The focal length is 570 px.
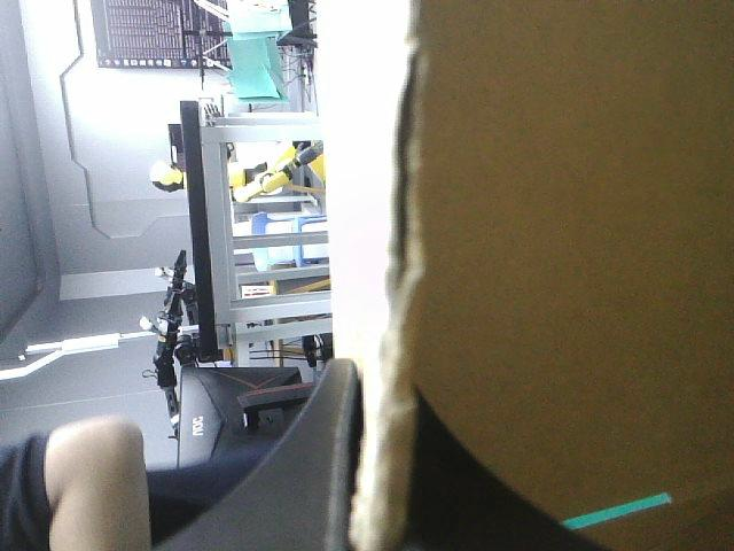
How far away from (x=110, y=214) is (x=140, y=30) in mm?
1350

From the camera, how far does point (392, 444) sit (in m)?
0.082

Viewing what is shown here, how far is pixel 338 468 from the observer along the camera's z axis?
0.248 feet

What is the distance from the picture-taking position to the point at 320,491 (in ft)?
0.229

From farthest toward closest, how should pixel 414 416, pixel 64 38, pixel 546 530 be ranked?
pixel 64 38, pixel 414 416, pixel 546 530

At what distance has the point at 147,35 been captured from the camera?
411.2 centimetres

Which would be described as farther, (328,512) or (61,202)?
(61,202)

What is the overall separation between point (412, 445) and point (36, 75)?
4821 millimetres

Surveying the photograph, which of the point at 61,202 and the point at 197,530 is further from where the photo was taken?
the point at 61,202

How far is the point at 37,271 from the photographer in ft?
14.324

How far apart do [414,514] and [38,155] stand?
482.0 centimetres

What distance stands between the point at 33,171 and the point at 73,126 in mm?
459

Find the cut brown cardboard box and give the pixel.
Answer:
(574,230)

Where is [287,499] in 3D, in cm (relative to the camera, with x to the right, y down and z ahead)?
(-0.9, 3.0, 6.8)

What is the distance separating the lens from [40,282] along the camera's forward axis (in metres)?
4.373

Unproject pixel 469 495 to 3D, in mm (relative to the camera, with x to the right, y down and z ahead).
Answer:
(13, 30, 69)

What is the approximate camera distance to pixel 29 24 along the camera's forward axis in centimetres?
403.3

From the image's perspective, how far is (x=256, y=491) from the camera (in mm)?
70
